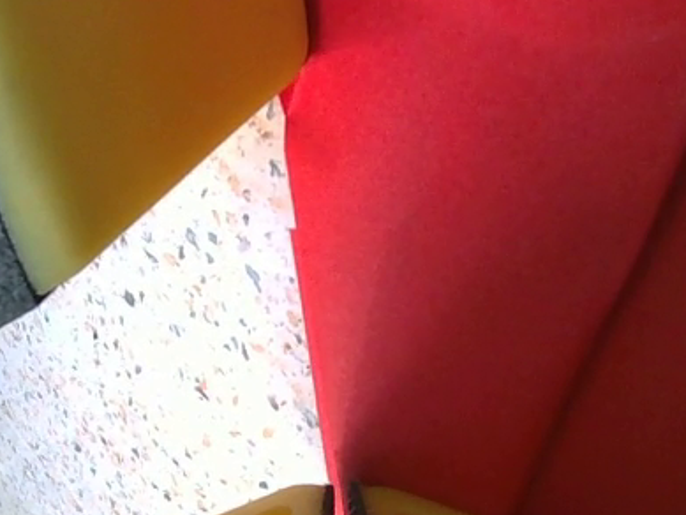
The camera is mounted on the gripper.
| nearer to lens (the surface at (397, 427) / the surface at (545, 207)) | the surface at (545, 207) |
| dist the surface at (335, 83) to the surface at (545, 207) | 27 mm |
| camera range to the surface at (579, 276) | 62 mm |
| the surface at (443, 369) depth | 76 mm |
| measured depth of the surface at (335, 83) | 74 mm |
| depth to the surface at (385, 210) | 74 mm |
| estimated 3D distance, the surface at (385, 210) to the surface at (397, 427) | 28 mm |
